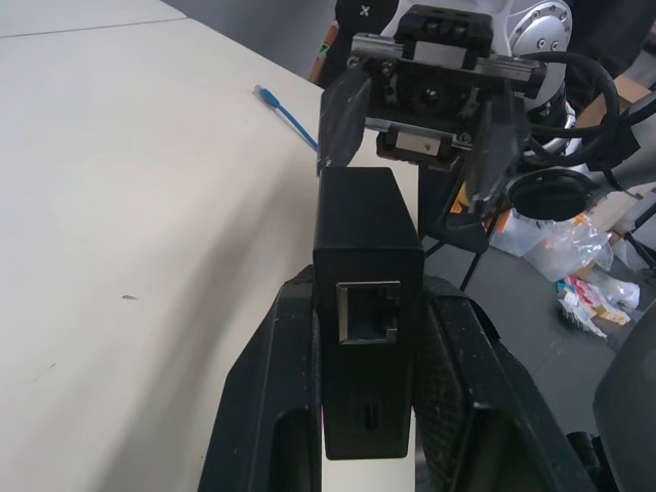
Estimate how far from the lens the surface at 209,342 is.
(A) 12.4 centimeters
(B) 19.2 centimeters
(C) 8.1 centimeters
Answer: B
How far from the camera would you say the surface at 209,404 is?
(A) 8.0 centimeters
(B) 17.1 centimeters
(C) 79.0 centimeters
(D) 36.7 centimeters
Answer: B
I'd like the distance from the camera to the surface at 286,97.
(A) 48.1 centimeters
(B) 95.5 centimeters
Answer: A
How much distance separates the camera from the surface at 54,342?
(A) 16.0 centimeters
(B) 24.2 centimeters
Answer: A
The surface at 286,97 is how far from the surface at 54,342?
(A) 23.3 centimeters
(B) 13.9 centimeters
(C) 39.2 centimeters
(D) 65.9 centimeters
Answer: C
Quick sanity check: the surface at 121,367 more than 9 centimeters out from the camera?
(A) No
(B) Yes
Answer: B
